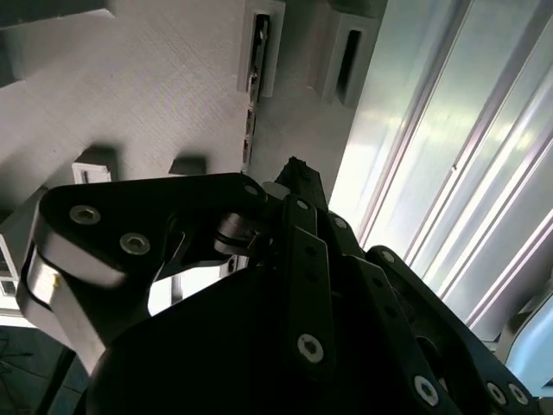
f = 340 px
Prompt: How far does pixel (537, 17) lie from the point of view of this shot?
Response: Roughly 0.156 m.

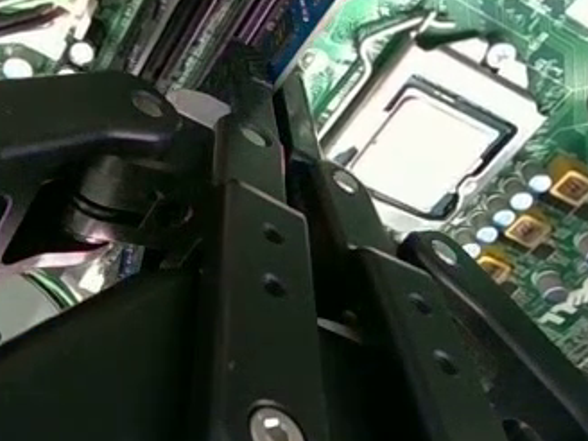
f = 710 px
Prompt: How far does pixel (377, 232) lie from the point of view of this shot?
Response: Roughly 0.125 m.

